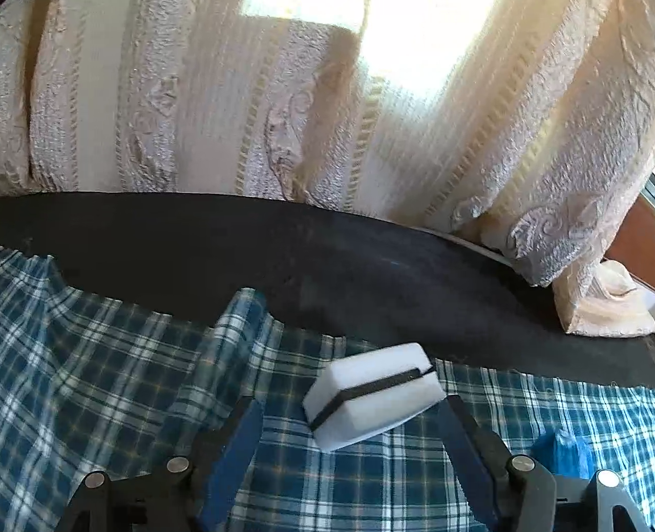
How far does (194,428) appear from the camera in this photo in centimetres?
10.7

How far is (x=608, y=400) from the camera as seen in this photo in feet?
0.624

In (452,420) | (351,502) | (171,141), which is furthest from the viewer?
(171,141)

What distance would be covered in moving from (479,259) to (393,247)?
9.3 cm

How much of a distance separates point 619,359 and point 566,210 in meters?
0.258

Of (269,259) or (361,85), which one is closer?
(361,85)

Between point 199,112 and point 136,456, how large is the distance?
22.9 centimetres

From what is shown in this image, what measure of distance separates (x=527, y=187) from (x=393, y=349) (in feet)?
0.451

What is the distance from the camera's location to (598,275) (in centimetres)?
22.3

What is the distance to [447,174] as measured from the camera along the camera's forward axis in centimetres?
19.8

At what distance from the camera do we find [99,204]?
0.234 m

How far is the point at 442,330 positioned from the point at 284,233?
137 mm

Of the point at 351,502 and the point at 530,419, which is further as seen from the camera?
the point at 530,419

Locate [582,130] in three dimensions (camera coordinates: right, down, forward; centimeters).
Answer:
(13.7, -8.4, 12.1)

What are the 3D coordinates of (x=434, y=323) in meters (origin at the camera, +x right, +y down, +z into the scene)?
(0.075, 0.039, 0.211)

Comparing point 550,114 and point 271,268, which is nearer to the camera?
point 550,114

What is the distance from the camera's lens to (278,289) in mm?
203

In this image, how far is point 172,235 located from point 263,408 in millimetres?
149

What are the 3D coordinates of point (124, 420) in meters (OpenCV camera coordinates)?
(-0.103, 0.071, 0.119)

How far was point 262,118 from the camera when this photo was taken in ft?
0.725

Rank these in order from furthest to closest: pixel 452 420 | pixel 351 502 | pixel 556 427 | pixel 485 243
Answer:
1. pixel 485 243
2. pixel 556 427
3. pixel 351 502
4. pixel 452 420

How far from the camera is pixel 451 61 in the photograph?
0.448 ft

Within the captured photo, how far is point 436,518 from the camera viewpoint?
0.363ft
